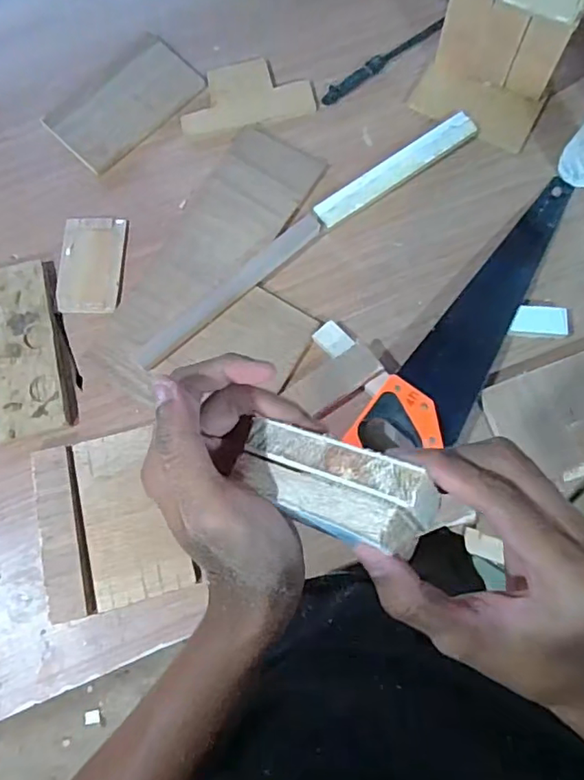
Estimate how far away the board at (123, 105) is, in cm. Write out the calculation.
Opposite edges: (68, 150), (181, 56)
Real span ≈ 22.1 cm
Apparent span = √((181 − 68)² + (150 − 56)²) = 147 px
Focal length ≈ 550 px
Distance = focal length × real span ÷ apparent span = 550 × 22.1 ÷ 147 = 82.7 cm
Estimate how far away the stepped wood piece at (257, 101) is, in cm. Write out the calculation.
Opposite edges: (180, 117), (315, 92)
Real span ≈ 20.7 cm
Apparent span = √((315 − 180)² + (117 − 92)²) = 137 px
Distance = focal length × real span ÷ apparent span = 550 × 20.7 ÷ 137 = 83.1 cm
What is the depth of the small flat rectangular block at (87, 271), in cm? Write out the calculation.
Opposite edges: (97, 217), (86, 314)
Real span ≈ 13.6 cm
Apparent span = √((97 − 86)² + (314 − 217)²) = 98 px
Distance = focal length × real span ÷ apparent span = 550 × 13.6 ÷ 98 = 76.3 cm
